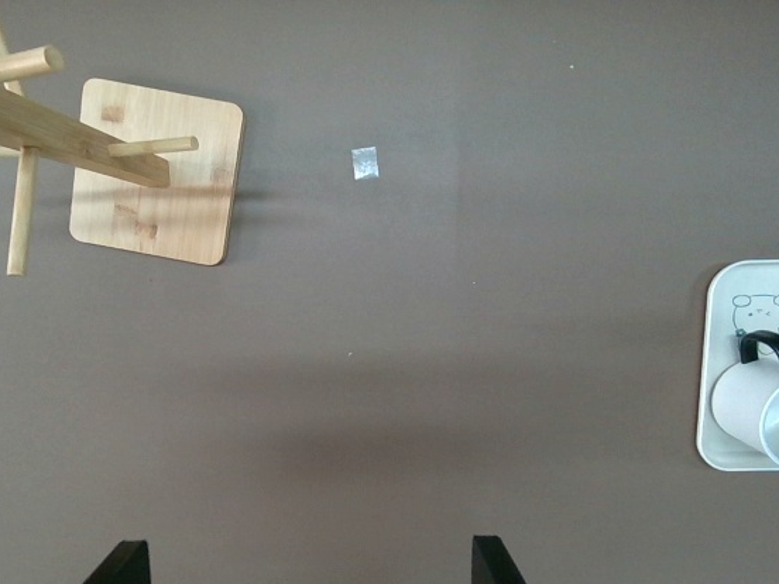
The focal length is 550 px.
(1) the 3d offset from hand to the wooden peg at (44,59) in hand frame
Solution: From the current fingertip position, the wooden peg at (44,59) is reached by moving 113 mm left, 172 mm up and 70 mm forward.
